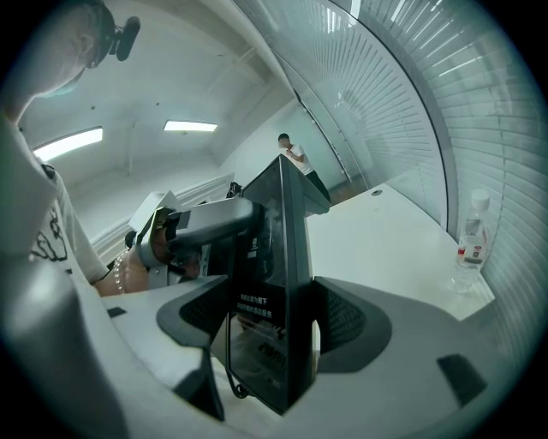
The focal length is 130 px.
the telephone near 279,273 distance to camera (millimeters) = 94
pixel 270,267 range from camera (millimeters) = 99
Distance (pixel 389,165, the telephone near 279,273) (millimeters) = 826
distance pixel 187,141 to pixel 327,170 (millimeters) = 3951
pixel 237,168 z distance from camera (millimeters) = 3982
farther from lens, pixel 327,170 or pixel 389,165 = pixel 327,170
